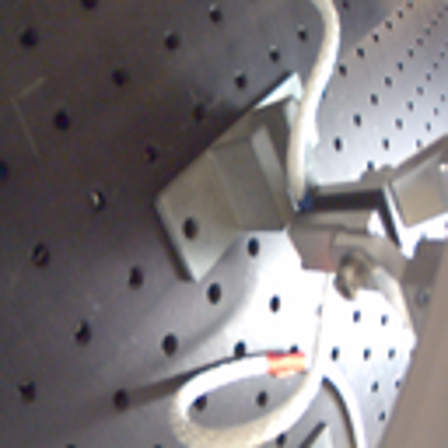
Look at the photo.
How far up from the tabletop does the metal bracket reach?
Approx. 2.9cm.
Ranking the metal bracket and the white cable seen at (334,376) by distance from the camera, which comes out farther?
The white cable.
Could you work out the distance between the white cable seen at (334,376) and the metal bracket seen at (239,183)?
Approx. 10.5cm.
